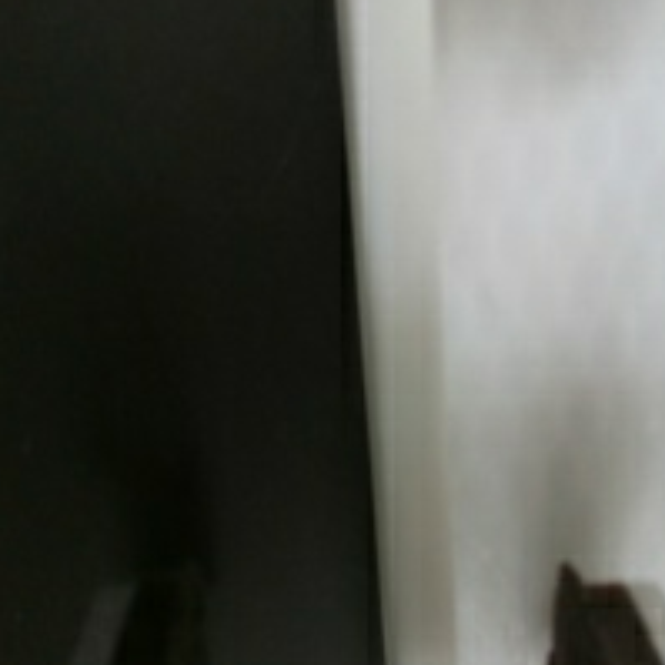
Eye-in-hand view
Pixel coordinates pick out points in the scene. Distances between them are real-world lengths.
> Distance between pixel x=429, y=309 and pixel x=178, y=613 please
~4.3 cm.
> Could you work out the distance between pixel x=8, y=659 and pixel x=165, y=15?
~6.7 cm.
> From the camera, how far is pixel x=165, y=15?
~6.9 cm.
